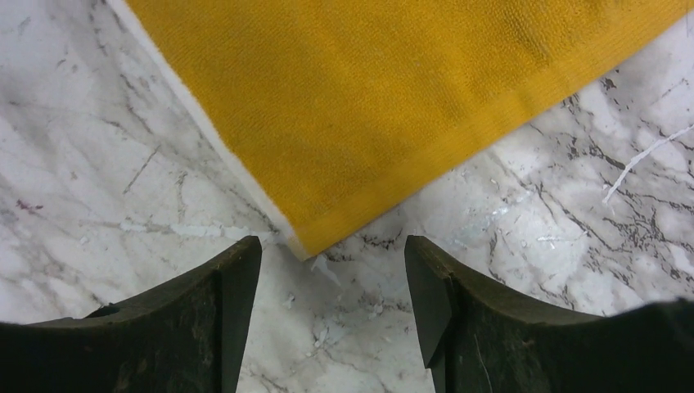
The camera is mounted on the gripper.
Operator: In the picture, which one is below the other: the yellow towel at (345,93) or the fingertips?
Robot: The fingertips.
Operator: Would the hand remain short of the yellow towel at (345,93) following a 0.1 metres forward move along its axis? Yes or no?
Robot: No.
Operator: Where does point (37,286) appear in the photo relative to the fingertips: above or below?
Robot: Below.
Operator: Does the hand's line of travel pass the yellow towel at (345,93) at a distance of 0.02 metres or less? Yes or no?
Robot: No.
